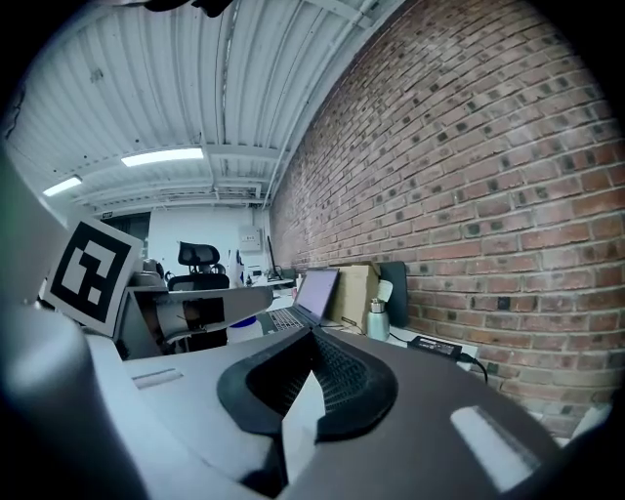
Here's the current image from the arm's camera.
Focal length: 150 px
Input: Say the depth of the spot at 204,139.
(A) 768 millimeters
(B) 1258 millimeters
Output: (B)
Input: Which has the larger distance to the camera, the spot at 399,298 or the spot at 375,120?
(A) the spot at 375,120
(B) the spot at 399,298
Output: (A)
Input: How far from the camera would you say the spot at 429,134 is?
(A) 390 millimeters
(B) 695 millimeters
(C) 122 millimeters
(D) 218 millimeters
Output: (A)
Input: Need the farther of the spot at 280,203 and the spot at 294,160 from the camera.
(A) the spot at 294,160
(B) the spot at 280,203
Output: (B)
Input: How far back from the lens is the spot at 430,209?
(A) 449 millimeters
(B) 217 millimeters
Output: (A)
